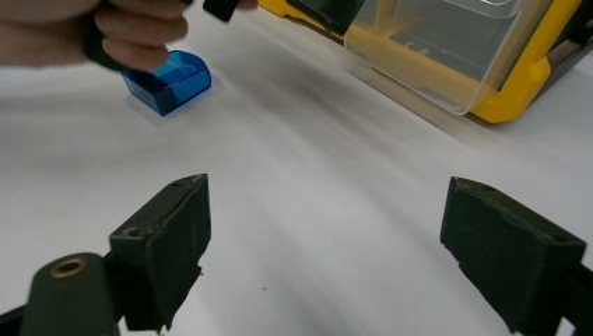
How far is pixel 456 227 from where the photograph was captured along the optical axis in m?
0.09

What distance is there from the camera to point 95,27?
165 millimetres

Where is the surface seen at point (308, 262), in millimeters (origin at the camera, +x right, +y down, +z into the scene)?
(7, 51, 165)

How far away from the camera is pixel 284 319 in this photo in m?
0.15

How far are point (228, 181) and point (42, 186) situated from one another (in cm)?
12.6

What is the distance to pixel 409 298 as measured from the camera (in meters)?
0.15

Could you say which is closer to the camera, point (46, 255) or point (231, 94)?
point (46, 255)

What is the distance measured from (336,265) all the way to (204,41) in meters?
0.28

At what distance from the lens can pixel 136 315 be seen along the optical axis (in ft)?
0.21

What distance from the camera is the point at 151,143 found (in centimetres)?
22.6

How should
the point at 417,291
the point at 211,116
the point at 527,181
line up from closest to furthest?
the point at 417,291
the point at 527,181
the point at 211,116

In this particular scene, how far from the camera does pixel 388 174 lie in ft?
0.66

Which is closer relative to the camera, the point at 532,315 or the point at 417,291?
the point at 532,315

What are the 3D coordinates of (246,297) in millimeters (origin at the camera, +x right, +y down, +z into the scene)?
(-25, 65, 154)

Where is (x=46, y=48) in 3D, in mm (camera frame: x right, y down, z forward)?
(-133, -65, 161)

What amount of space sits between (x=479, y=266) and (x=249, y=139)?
174 millimetres

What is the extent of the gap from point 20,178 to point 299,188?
7.61 inches

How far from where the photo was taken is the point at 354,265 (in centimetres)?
16.3

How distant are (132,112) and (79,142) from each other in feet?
0.15

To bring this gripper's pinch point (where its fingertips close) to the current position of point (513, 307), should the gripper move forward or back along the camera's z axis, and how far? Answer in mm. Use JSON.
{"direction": "back", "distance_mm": 41}

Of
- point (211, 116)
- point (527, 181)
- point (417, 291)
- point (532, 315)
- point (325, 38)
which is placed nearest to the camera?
point (532, 315)

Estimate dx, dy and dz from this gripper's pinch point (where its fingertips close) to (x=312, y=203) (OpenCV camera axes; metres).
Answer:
(0.002, 0.013, 0.076)

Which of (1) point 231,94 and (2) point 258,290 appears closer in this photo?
(2) point 258,290

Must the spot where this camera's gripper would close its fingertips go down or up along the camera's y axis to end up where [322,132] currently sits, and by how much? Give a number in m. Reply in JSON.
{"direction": "up", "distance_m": 0.036}

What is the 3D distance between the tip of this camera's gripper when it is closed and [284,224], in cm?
7.3

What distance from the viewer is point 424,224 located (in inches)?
6.98

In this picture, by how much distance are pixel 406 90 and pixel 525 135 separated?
94 millimetres
